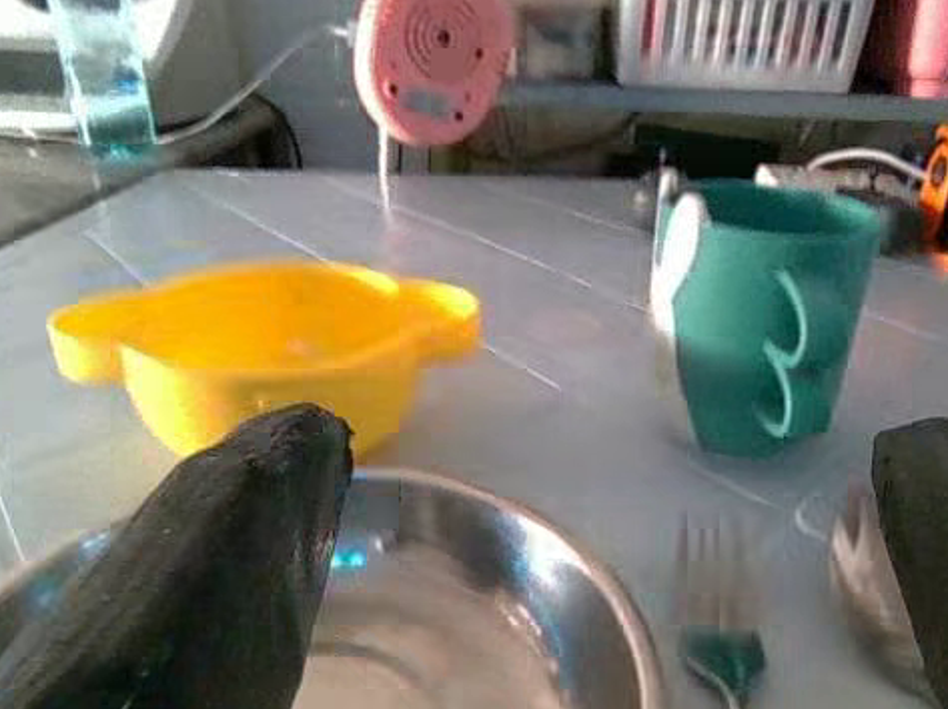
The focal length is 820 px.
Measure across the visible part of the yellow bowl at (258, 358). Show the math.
Actual size ≈ 13.4 cm
Edge pixels: (55, 358), (457, 358)
Apparent size = 457 − 55 = 402 px
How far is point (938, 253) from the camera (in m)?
0.574
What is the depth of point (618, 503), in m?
0.290
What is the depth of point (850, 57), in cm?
70.3
